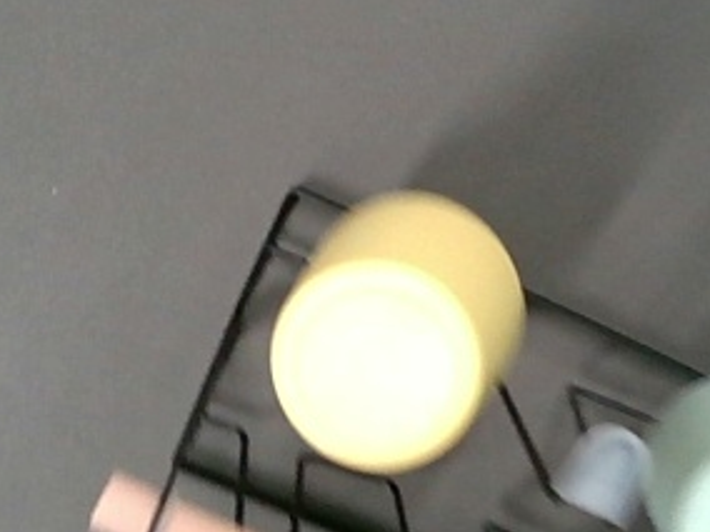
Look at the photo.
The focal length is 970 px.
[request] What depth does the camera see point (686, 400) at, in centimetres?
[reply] 32.5 centimetres
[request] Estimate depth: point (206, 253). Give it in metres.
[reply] 0.406 metres
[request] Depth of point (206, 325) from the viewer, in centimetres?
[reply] 41.2 centimetres
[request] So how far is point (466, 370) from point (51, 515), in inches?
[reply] 10.0 inches
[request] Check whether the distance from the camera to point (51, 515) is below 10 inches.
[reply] no
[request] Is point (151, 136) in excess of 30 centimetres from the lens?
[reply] yes
